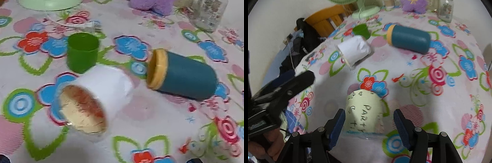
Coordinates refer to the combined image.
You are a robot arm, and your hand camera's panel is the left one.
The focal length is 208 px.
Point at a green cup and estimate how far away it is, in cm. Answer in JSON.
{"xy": [83, 52], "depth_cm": 29.4}
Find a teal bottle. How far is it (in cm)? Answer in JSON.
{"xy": [183, 77], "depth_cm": 28.4}
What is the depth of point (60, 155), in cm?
23.3
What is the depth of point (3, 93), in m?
0.281
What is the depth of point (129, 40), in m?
0.408
